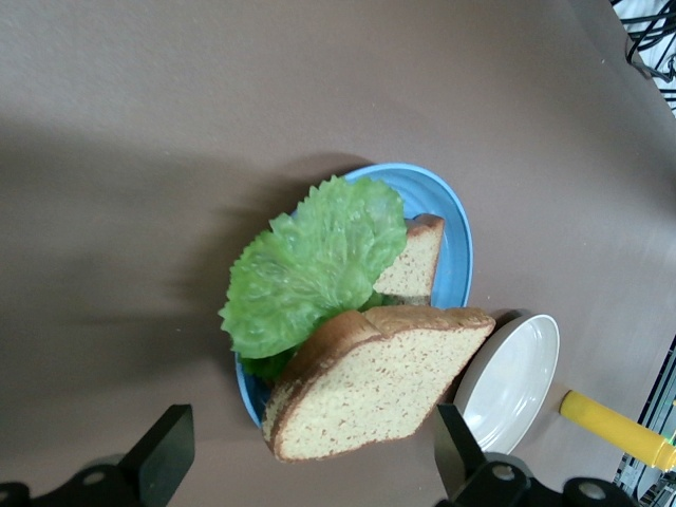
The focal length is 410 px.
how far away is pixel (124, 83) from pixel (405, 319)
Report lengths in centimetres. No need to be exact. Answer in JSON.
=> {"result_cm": 17}
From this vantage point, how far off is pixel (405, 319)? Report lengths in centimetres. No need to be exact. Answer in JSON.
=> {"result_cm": 22}
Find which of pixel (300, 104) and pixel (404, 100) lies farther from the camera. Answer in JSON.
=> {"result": "pixel (404, 100)"}
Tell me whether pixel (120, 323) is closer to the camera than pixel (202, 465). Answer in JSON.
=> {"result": true}
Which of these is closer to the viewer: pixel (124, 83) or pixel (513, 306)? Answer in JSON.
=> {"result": "pixel (124, 83)"}
